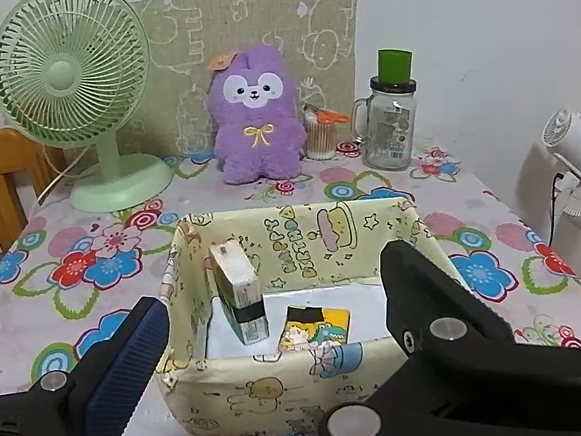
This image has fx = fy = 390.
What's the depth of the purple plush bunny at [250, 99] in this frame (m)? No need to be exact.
0.56 m.

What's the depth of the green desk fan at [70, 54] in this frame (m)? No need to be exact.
0.36 m.

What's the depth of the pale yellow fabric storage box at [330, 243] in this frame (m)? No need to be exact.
0.33 m.

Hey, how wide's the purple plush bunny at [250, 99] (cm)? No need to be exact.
12 cm.

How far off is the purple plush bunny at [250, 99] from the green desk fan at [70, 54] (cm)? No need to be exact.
27 cm.

